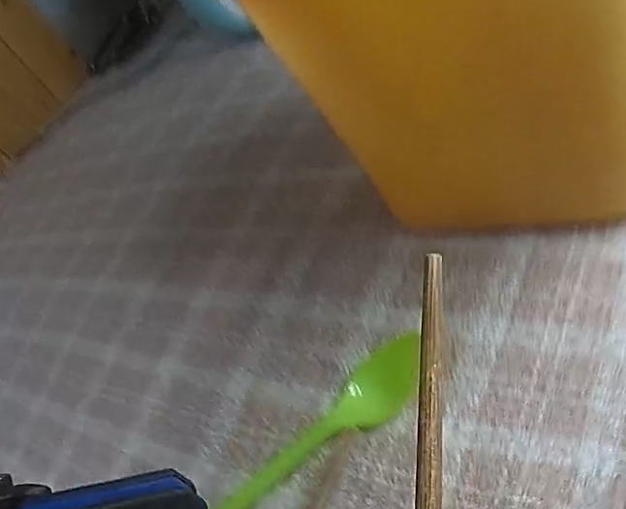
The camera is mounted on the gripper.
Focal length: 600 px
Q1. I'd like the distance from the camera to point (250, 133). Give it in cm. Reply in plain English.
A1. From the lens, point (250, 133) is about 37.0 centimeters away.

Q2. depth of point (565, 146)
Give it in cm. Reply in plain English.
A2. Point (565, 146) sits 18.0 centimeters from the camera.

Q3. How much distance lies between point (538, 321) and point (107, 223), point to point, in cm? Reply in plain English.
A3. The estimated distance from point (107, 223) to point (538, 321) is 30.3 centimeters.

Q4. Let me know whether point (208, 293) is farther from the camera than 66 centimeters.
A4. No.

